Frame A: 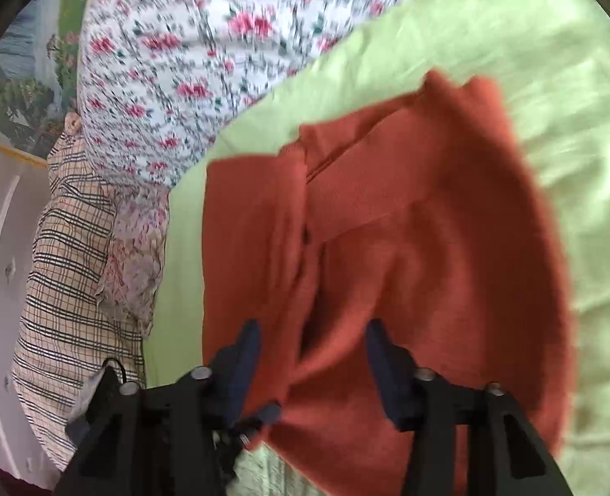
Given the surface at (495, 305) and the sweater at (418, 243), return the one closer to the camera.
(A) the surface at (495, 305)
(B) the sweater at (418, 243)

A

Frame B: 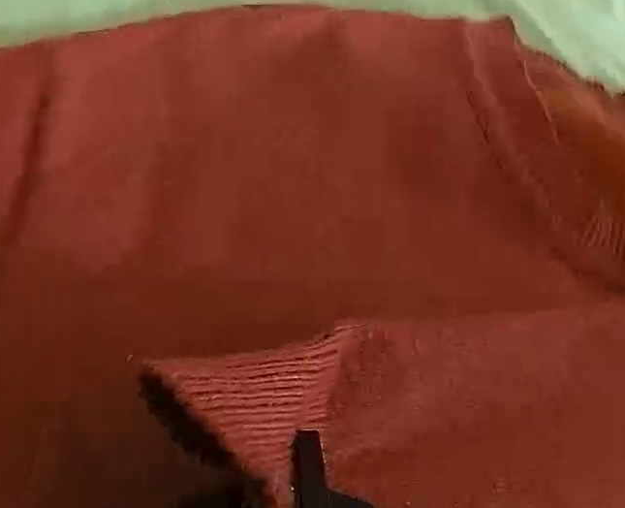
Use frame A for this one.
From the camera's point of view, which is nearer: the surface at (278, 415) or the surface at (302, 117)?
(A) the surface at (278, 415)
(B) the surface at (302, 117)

A

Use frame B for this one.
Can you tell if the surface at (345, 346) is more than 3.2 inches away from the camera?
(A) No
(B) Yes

B

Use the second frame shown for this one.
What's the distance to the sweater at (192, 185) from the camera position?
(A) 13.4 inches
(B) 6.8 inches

B

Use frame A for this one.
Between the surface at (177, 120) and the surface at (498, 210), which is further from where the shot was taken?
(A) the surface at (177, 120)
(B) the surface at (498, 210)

A

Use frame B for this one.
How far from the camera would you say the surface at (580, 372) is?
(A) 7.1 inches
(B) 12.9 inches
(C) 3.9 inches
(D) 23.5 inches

A

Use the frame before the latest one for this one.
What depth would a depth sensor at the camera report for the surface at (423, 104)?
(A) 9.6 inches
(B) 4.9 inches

B

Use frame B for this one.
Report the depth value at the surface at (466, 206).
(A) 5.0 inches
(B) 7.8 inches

B

